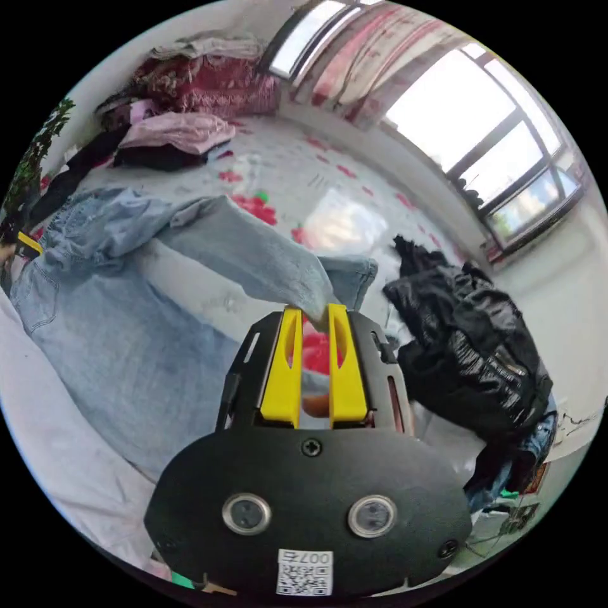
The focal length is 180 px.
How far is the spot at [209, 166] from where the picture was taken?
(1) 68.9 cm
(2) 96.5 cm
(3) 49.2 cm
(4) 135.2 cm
3
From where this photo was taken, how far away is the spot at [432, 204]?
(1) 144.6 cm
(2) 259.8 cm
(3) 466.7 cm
1
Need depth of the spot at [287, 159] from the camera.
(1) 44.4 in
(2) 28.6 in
2
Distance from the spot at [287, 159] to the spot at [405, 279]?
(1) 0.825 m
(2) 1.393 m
1
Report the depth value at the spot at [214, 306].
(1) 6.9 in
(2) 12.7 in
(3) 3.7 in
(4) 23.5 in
2
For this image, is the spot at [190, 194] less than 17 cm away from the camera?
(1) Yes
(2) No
2
